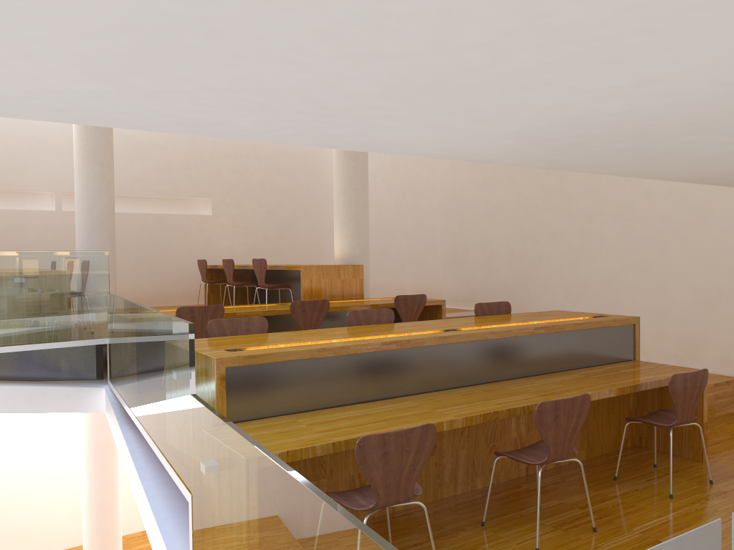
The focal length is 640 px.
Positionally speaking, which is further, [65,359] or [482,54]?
[65,359]

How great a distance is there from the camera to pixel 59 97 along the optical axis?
28.3 inches

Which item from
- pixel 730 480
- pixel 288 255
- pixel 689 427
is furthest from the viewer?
pixel 288 255

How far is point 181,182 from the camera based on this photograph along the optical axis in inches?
378

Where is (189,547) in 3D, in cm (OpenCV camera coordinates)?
(-87, 134, 313)

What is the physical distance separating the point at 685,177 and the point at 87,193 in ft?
22.6

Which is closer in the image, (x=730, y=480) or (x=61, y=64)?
(x=61, y=64)

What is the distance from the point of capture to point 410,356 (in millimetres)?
3512

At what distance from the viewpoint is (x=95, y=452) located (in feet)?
23.8

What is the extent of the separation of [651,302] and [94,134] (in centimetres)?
619

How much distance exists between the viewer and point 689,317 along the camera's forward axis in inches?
227

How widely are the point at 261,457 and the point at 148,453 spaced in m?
2.59

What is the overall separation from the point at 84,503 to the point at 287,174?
573 centimetres

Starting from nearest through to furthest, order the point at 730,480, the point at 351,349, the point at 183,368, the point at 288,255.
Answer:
the point at 183,368 → the point at 351,349 → the point at 730,480 → the point at 288,255

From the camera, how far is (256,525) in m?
2.04

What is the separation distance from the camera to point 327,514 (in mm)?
1551

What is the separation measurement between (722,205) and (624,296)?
1273mm

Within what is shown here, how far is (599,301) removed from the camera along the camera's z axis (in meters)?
6.57

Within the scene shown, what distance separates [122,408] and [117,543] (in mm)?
3269

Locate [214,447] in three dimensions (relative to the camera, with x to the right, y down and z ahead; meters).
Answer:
(-0.59, 0.67, 2.48)

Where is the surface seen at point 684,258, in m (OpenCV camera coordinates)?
(2.89, -0.15, 5.80)

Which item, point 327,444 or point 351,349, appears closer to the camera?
point 327,444

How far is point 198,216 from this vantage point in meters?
9.77
